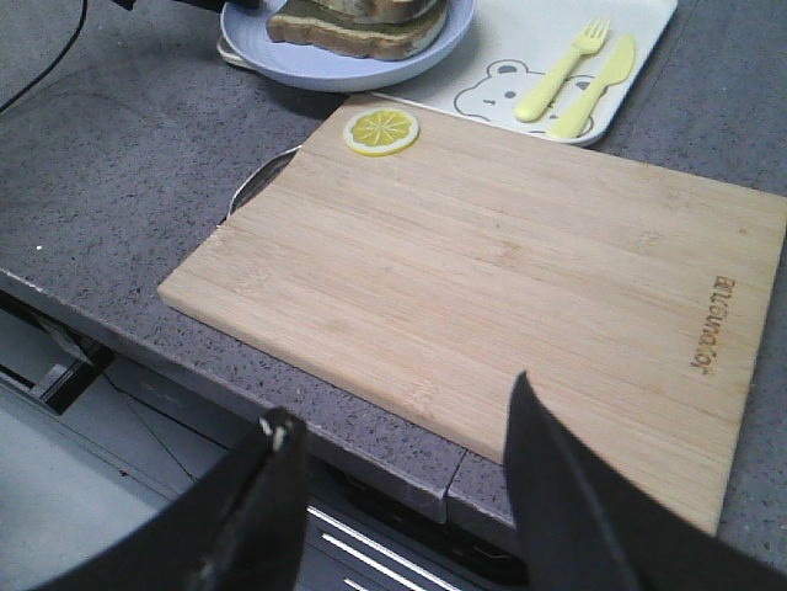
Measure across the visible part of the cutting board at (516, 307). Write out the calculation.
Physical size ~ 32.9 cm
Endpoints: (214, 233), (753, 366)
Size in pixels = sqrt((753 - 214)**2 + (366 - 233)**2) = 555 px
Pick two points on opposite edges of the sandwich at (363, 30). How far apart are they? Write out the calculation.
Physical size ~ 15.6 cm
Endpoints: (267, 30), (440, 30)
Size in pixels = 440 - 267 = 173 px
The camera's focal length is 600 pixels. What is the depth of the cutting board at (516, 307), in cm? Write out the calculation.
Distance = focal length * physical size / size in pixels = 600 * 32.9 / 555 = 35.6 cm
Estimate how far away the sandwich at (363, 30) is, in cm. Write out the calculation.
Distance = focal length * physical size / size in pixels = 600 * 15.6 / 173 = 54.1 cm
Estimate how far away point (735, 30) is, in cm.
55.3
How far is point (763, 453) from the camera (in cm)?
29.9
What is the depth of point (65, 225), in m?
0.454
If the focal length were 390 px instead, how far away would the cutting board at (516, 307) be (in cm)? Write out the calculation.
Distance = focal length * physical size / size in pixels = 390 * 32.9 / 555 = 23.1 cm
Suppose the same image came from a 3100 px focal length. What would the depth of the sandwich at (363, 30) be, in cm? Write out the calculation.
Distance = focal length * physical size / size in pixels = 3100 * 15.6 / 173 = 279.5 cm
